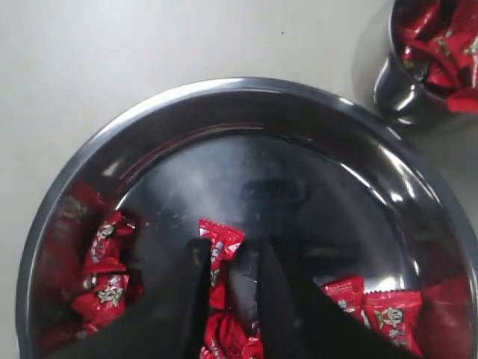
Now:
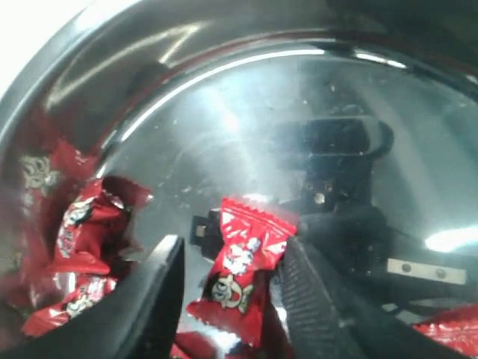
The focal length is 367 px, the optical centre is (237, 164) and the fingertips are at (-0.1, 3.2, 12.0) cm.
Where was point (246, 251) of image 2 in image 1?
[215, 249]
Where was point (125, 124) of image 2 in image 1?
[134, 177]
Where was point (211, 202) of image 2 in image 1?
[191, 223]
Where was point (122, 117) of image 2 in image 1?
[132, 173]
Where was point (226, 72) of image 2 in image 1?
[195, 146]
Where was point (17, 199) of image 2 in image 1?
[59, 227]
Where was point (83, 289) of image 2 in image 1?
[107, 282]
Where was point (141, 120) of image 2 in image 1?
[143, 174]
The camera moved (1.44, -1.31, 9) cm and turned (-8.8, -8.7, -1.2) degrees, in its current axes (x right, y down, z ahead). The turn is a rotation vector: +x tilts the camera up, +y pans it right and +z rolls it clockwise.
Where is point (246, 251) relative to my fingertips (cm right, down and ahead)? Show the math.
Same point in image 1: (215, 249)
Lens distortion: small
Corrected for the turn = (215, 249) rotated by (8.8, 8.7, 1.2) degrees = (270, 191)
Parallax in y = 191 - 251 = -60 px
Pixels from centre = 191 - 164 = 27 px
Depth = (focal length * move down - pixels from centre * move ahead) / parallax = (367 * (-1.31) - 27 * 9) / (-60) = (-480.77 - 243) / (-60) = -723.77 / (-60) = 12.1 cm
Right of the camera = (x - centre x) * depth / focal length = (246 - 237) * 12.1 / 367 = 0.3 cm
Down from the camera = (y - centre y) * depth / focal length = (251 - 164) * 12.1 / 367 = 2.9 cm
From the fingertips = (right, down, depth) - fingertips = (0.3, 2.9, 12.1) - (-0.1, 3.2, 12.0) = (0.4, -0.3, 0.1) cm
Would closing now pinch that exact spot? yes
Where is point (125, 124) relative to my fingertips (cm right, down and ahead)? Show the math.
Same point in image 1: (134, 177)
Lens distortion: small
Corrected for the turn = (134, 177) rotated by (8.8, 8.7, 1.2) degrees = (192, 119)
Parallax in x = 192 - 125 = 67 px
Pixels from centre = 192 - 237 = -45 px
Depth = (focal length * move right - pixels from centre * move ahead) / parallax = (367 * 1.44 - (-45) * 9) / 67 = (528.48 - (-405)) / 67 = 933.48 / 67 = 13.9 cm
Right of the camera = (x - centre x) * depth / focal length = (125 - 237) * 13.9 / 367 = -4.2 cm
Down from the camera = (y - centre y) * depth / focal length = (124 - 164) * 13.9 / 367 = -1.5 cm
From the fingertips = (right, down, depth) - fingertips = (-4.2, -1.5, 13.9) - (-0.1, 3.2, 12.0) = (-4.1, -4.7, 1.9) cm
Would closing now pinch that exact spot? no
